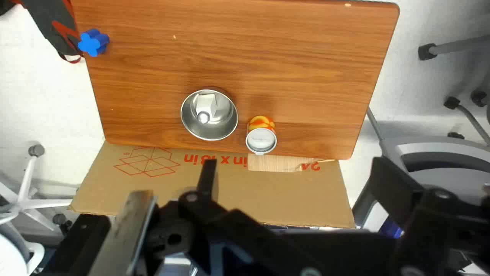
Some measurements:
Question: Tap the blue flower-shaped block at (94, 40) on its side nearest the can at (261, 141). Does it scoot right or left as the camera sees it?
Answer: left

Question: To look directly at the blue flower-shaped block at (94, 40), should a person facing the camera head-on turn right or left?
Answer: right

